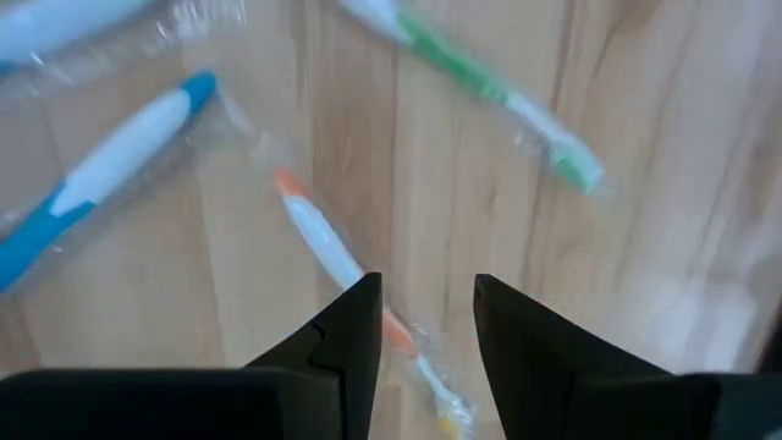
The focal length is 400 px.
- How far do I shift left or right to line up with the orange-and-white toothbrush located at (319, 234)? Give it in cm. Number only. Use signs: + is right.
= -4.2
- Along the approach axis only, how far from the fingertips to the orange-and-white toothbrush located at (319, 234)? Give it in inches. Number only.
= 2.6
